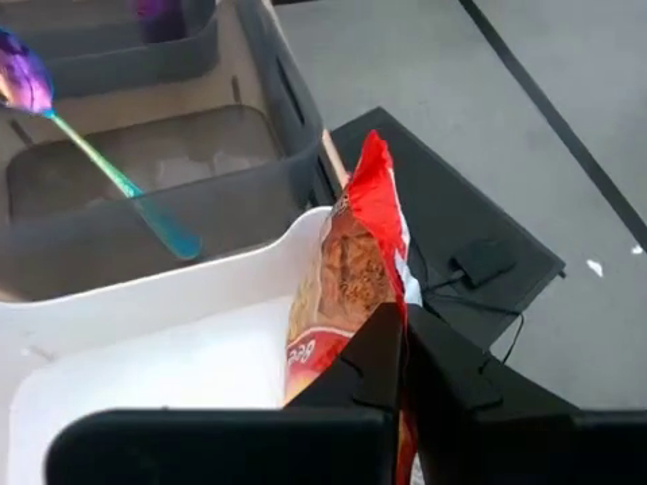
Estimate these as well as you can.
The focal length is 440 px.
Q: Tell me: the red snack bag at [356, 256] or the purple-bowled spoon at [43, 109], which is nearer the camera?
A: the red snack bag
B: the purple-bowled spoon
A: A
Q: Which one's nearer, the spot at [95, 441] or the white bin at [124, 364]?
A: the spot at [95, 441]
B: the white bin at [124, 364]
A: A
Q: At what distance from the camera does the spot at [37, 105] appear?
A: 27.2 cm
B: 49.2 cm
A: A
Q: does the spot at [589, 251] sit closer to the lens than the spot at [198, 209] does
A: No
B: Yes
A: A
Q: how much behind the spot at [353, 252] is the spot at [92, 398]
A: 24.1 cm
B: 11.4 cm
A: B
